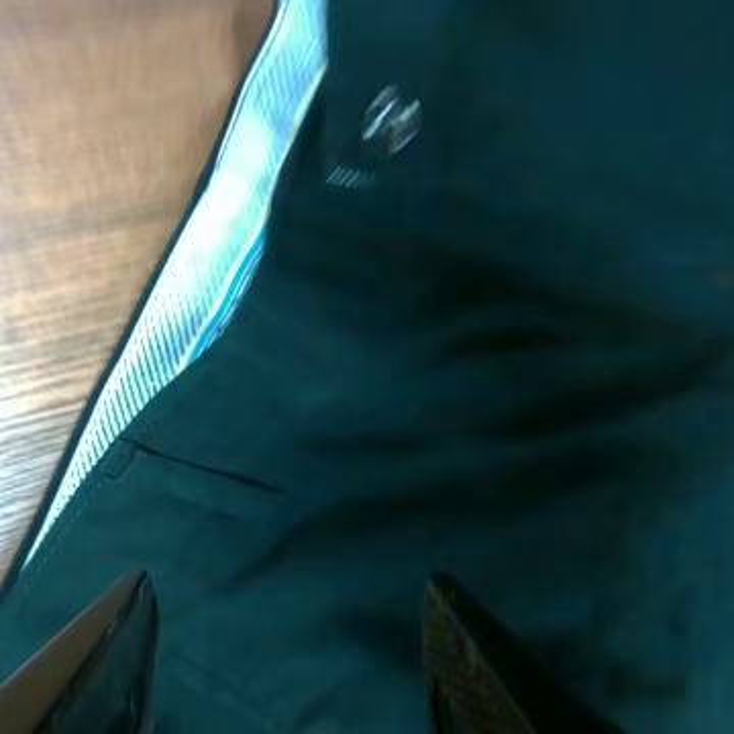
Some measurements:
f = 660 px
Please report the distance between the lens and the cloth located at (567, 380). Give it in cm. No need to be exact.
22
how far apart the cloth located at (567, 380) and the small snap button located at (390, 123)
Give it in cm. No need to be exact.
10
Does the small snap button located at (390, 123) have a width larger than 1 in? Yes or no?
no
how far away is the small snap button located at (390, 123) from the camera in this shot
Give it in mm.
194
